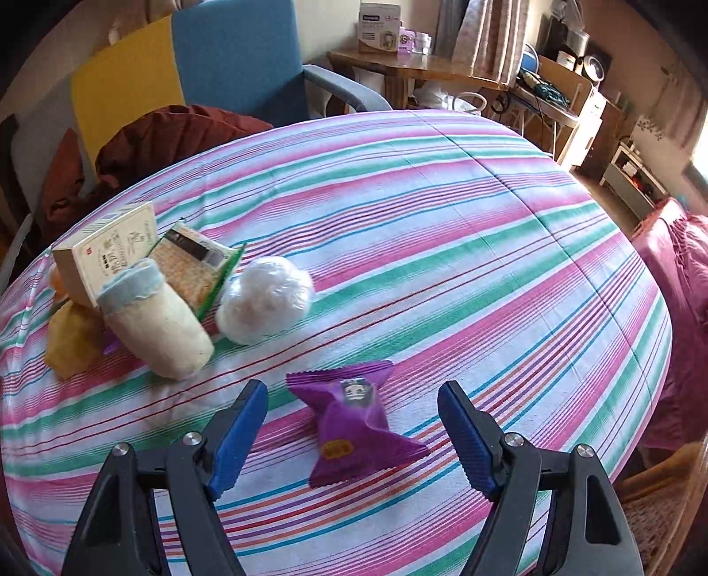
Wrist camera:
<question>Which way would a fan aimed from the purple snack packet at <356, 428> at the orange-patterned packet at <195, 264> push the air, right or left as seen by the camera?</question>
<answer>Left.</answer>
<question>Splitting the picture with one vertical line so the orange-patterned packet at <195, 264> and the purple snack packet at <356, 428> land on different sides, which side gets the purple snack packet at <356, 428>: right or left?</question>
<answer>Right.</answer>
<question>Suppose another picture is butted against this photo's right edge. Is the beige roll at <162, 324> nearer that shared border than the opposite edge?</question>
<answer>No.</answer>
